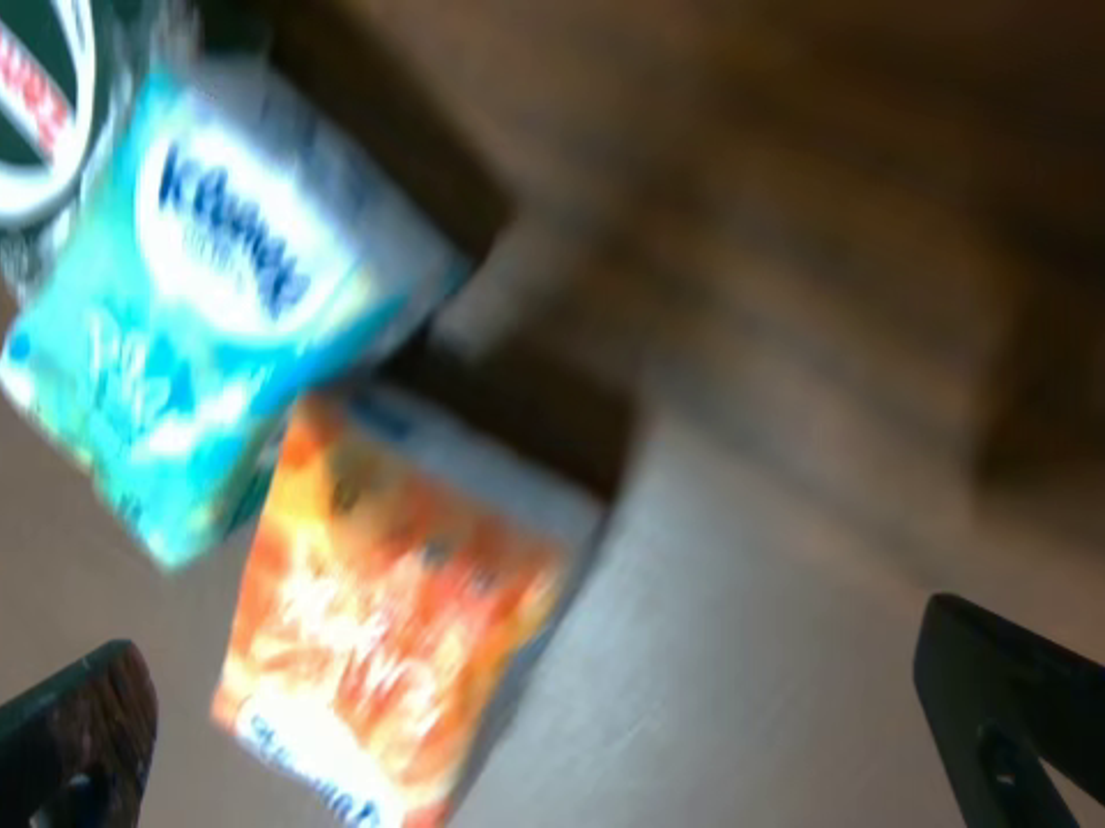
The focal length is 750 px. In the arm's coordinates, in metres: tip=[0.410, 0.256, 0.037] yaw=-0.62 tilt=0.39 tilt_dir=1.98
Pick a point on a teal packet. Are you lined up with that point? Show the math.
Teal packet: pixel (254, 267)
Where the gripper would land: (551, 616)
Gap right in the picture ~ -0.045 m
Gap up in the picture ~ 0.050 m
Picture right, in the arm's axes = (cos(yaw), sin(yaw)) = (cos(-0.62), sin(-0.62)) = (0.814, -0.581)
Picture up, in the arm's axes = (-sin(yaw), cos(yaw)) = (0.581, 0.814)
Move = gap right * picture right + gap up * picture up = -0.045 * (0.814, -0.581) + 0.050 * (0.581, 0.814) = (-0.008, 0.067) m
New position = tip + move = (0.410, 0.256) + (-0.008, 0.067) = (0.402, 0.323) m
Length of the move = sqrt((-0.008)**2 + 0.067**2) = 0.067 m
Lined up (within 0.02 m)? 0.067 >= 0.02, so no
